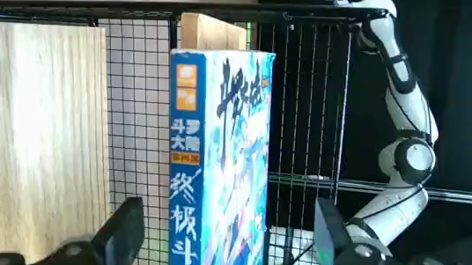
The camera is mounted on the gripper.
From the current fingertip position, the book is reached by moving 0.5cm left, 5.5cm up and 0.2cm back.
